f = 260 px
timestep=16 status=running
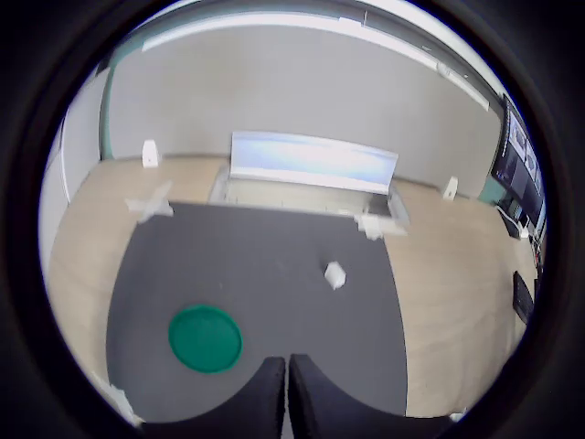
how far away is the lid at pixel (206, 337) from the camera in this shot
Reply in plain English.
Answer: 24.1 centimeters from the camera.
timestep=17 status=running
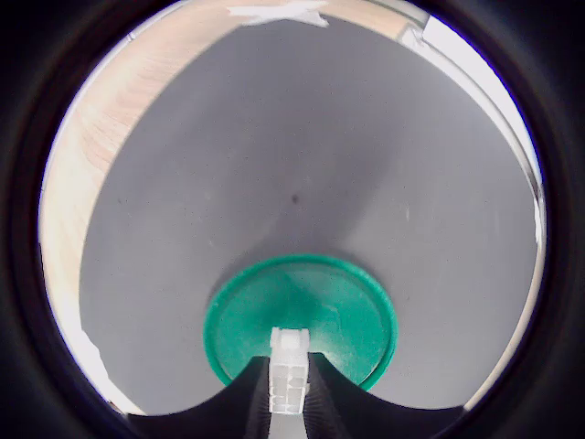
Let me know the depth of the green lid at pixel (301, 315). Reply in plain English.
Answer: Estimated at 10.3 centimeters.
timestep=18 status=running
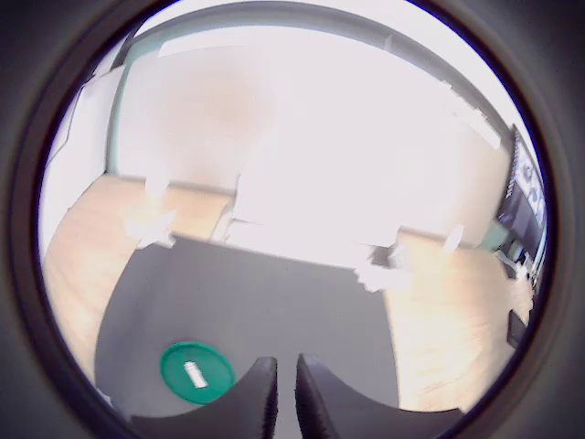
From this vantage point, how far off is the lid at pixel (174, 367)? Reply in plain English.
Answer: Approximately 19.8 centimeters.
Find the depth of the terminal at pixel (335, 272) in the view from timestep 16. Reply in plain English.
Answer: The depth is 30.6 centimeters.
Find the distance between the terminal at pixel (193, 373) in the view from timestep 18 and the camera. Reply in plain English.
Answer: Maybe 20.1 centimeters.
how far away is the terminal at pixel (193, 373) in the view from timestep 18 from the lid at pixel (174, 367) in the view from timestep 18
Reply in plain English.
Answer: About 2.3 centimeters.
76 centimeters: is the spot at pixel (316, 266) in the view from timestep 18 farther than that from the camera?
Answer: no
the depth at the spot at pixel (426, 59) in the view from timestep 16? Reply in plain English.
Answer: Its depth is about 28.2 centimeters.
